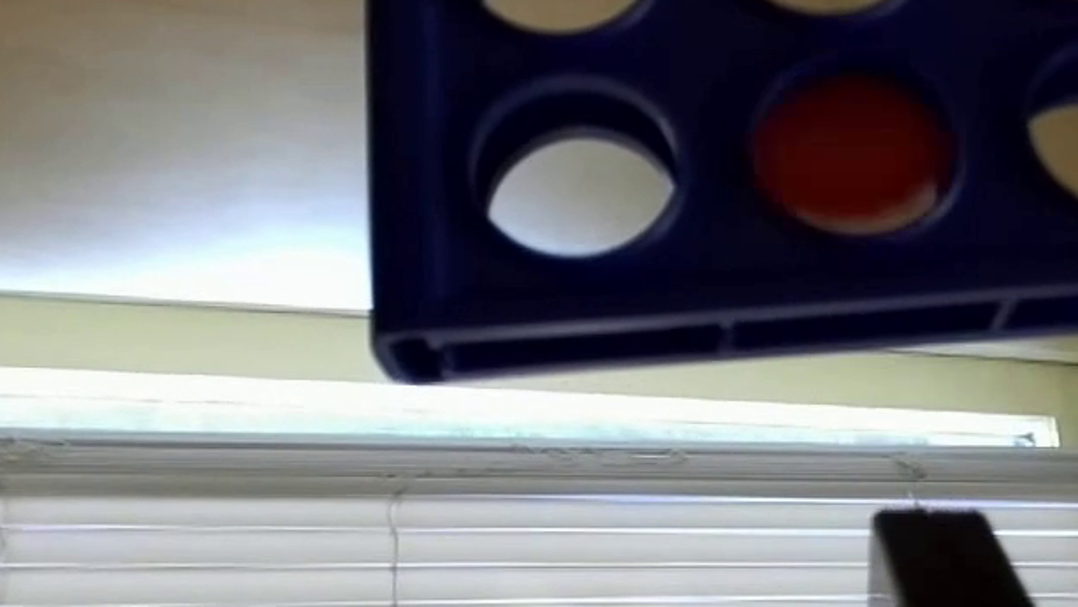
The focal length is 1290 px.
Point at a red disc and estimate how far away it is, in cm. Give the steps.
Position in the image: (855, 153)
Endpoints: (750, 154), (952, 154)
Size in the image = 952 − 750 = 202 px
Physical size ≈ 2.5 cm
Depth = focal length × physical size / size in the image = 1290 × 2.5 / 202 = 16.0 cm
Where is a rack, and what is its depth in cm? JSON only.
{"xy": [700, 270], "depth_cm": 15.3}
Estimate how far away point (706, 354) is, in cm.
16.3
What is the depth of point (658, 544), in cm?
76.8
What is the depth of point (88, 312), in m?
0.714
